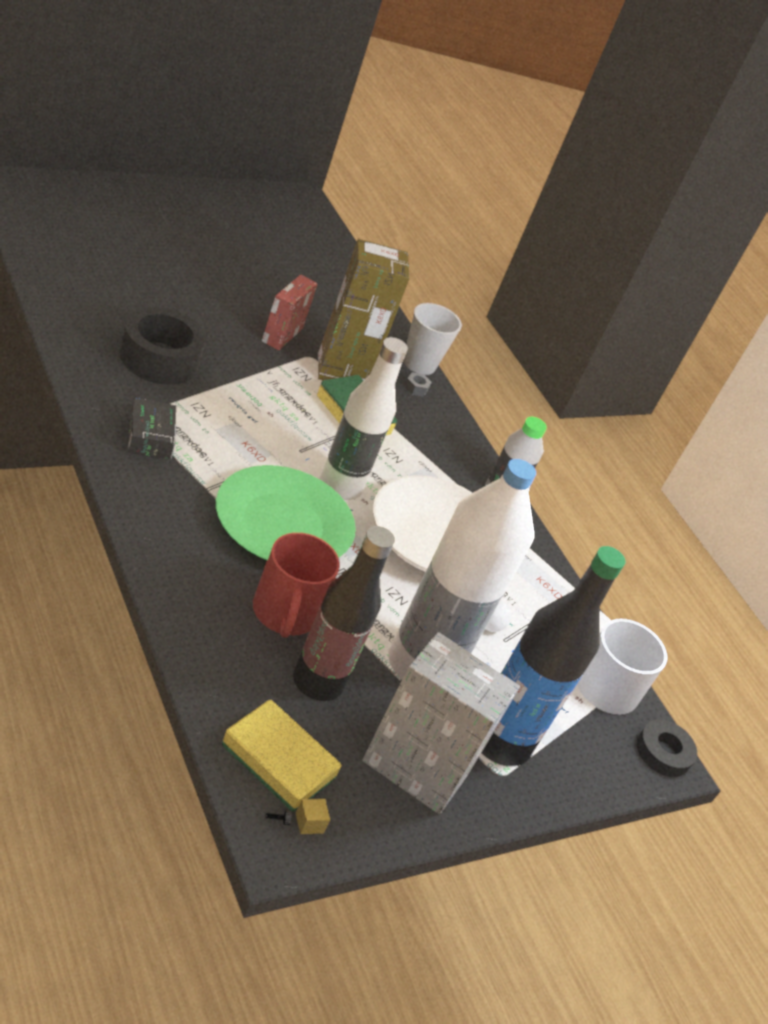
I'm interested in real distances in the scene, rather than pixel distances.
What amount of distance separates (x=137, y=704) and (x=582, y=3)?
334.2 centimetres

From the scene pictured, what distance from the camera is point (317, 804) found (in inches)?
51.75

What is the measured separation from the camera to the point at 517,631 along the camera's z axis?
5.321ft

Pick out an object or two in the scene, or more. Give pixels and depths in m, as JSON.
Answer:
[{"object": "bottle", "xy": [469, 567], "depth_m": 1.374}, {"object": "sponge", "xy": [281, 755], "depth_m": 1.343}]

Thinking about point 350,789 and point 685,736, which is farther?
point 685,736

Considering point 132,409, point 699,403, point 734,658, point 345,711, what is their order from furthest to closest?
point 699,403 → point 734,658 → point 132,409 → point 345,711

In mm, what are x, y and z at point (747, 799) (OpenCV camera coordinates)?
(682, 540, 2457)

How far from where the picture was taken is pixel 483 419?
3085 millimetres

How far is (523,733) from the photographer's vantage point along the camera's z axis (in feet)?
4.65

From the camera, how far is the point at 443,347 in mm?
1932

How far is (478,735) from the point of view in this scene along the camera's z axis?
1299mm

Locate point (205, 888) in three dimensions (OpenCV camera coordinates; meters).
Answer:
(-0.269, 0.568, 1.974)

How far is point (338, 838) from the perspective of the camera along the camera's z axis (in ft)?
4.34

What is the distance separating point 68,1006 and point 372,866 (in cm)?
70.5

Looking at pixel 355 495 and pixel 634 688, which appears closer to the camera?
pixel 634 688

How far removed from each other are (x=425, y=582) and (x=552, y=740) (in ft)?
0.82

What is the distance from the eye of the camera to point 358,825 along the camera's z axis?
1342 mm

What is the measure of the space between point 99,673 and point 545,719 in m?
1.03
